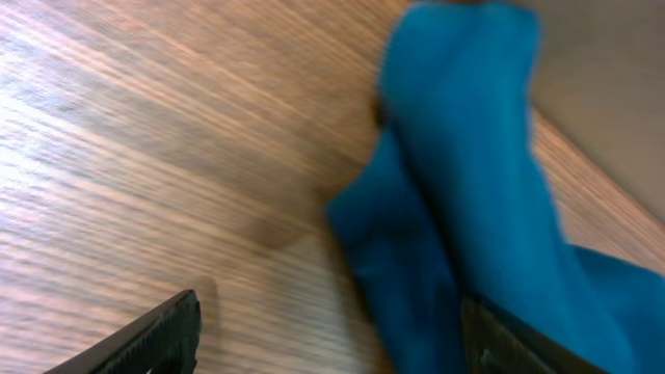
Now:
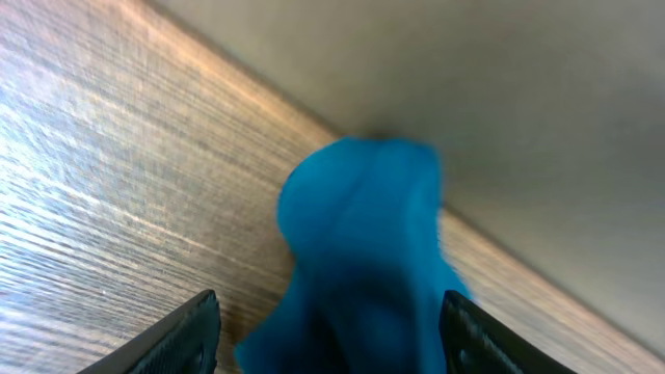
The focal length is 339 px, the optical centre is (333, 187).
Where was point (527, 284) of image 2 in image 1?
[597, 183]
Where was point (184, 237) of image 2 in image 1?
[276, 98]
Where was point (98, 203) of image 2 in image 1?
[195, 55]
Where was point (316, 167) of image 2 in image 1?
[405, 34]
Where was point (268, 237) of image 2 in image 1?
[354, 106]
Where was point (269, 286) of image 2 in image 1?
[354, 154]
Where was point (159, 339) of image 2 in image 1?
on the gripper
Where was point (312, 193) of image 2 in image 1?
[402, 60]
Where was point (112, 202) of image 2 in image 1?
[208, 55]
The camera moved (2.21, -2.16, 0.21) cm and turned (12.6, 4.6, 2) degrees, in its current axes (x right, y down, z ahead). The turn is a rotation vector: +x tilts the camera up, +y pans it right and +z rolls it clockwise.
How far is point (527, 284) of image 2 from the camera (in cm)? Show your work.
In image 1: (597, 183)
Lens distortion: small
With the camera's turn undone = (597, 183) rotated by (-12.6, -4.6, -2) degrees = (561, 248)
Parallax in y = 248 − 284 = -36 px
Pixels from centre = 248 − 187 = 61 px
Depth = (focal length × move down − pixels from centre × move ahead) / parallax = (339 × (-2.16) − 61 × 0.21) / (-36) = (-732.24 − 12.81) / (-36) = -745.05 / (-36) = 20.7 cm
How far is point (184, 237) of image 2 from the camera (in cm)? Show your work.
In image 1: (276, 98)
Lens distortion: small
With the camera's turn undone = (276, 98) rotated by (-12.6, -4.6, -2) degrees = (248, 176)
Parallax in x = 248 − 184 = 64 px
Pixels from centre = 248 − 333 = -85 px
Depth = (focal length × move right − pixels from centre × move ahead) / parallax = (339 × 2.21 − (-85) × 0.21) / 64 = (749.19 − (-17.85)) / 64 = 767.04 / 64 = 12.0 cm
